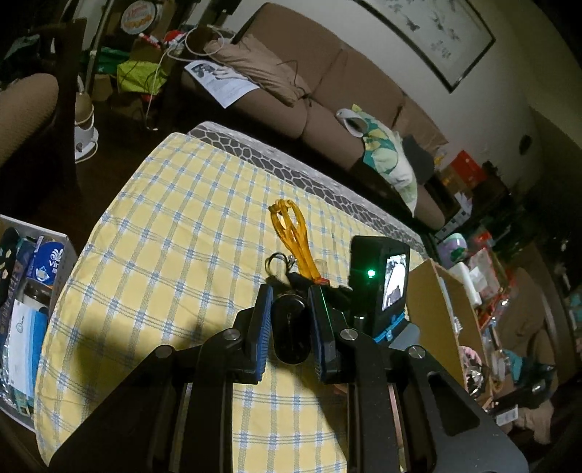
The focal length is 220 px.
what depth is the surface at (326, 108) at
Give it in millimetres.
1223 mm.

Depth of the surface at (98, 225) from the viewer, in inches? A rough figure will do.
7 in.

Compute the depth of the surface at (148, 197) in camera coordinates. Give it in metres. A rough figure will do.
0.24 m.

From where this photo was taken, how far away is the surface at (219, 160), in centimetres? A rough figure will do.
36 cm.

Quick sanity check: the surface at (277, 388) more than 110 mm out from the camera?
Yes.

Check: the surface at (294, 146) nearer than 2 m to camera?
Yes.

